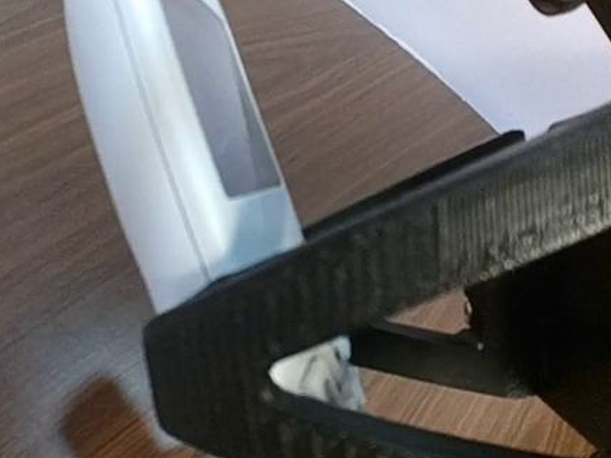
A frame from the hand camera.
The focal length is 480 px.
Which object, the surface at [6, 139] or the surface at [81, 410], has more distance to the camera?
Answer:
The surface at [6, 139].
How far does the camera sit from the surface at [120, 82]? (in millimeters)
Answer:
About 68mm.
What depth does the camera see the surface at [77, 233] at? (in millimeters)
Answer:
About 265mm.
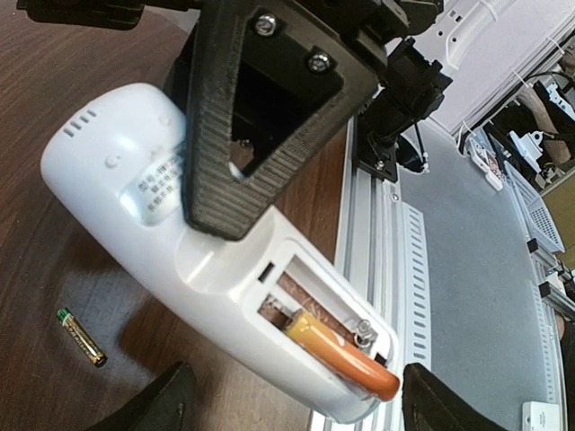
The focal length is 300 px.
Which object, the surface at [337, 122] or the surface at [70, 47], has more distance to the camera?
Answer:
The surface at [70, 47].
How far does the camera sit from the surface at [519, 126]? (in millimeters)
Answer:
About 956mm.
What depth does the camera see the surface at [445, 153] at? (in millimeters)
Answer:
About 537mm.
